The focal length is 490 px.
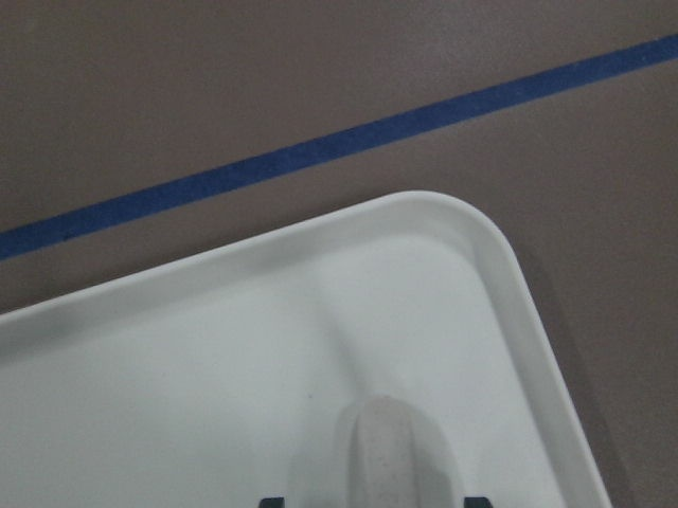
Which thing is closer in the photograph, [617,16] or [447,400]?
[447,400]

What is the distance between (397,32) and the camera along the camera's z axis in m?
0.190

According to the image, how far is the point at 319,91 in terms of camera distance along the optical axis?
0.185m

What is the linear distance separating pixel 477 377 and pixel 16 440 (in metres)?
0.153

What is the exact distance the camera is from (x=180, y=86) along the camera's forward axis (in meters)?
0.183

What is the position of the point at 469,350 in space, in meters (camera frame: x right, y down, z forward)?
(0.045, 0.032, 0.169)

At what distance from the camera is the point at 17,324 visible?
158mm

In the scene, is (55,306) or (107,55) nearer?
(55,306)

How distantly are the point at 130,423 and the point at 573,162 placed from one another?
0.593ft

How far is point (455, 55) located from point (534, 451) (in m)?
0.146

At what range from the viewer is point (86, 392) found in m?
0.162

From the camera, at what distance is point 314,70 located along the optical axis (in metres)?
0.186

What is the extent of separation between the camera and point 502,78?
0.616 feet

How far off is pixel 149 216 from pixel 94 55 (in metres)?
0.067

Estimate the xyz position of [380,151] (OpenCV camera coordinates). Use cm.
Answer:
(1.5, -3.9, 18.2)

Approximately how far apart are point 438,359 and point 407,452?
0.105ft

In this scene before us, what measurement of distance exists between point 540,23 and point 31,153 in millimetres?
198

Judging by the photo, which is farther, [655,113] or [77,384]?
[655,113]

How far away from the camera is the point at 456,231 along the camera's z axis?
6.74 inches

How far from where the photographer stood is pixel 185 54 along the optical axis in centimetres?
18.5

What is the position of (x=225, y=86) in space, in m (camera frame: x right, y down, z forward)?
(-0.043, -0.064, 0.184)
